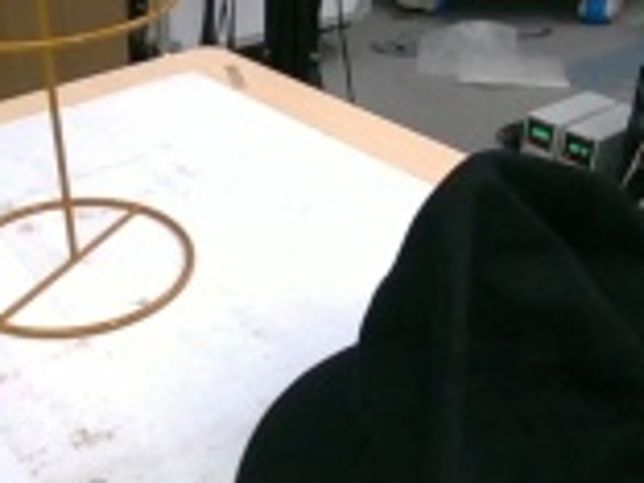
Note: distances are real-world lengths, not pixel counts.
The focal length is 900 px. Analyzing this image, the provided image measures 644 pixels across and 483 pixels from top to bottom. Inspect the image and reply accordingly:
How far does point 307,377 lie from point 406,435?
5.34 inches

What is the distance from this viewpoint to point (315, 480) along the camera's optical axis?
0.393 metres

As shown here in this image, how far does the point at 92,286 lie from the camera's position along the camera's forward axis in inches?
21.21

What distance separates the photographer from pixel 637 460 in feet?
1.188

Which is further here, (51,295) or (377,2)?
(377,2)

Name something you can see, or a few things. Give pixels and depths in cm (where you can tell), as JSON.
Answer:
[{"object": "hat", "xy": [522, 460], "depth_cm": 34.6}, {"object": "stand", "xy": [47, 88]}]

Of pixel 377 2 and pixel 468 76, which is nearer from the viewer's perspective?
pixel 468 76

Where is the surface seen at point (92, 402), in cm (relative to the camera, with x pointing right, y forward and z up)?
(-11.7, 45.1, -8.3)

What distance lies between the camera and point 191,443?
0.430 m

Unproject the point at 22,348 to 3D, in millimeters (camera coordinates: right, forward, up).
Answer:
(-168, 486, -61)

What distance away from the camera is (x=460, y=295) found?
1.083ft

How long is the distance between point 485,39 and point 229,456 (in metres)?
2.639

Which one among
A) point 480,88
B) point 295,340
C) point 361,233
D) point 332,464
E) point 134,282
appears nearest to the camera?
point 332,464

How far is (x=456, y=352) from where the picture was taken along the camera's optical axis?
0.326 metres

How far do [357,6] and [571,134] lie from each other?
1.105 metres

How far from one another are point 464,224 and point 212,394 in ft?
0.601

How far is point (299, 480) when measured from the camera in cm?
39.6

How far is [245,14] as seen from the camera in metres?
2.403
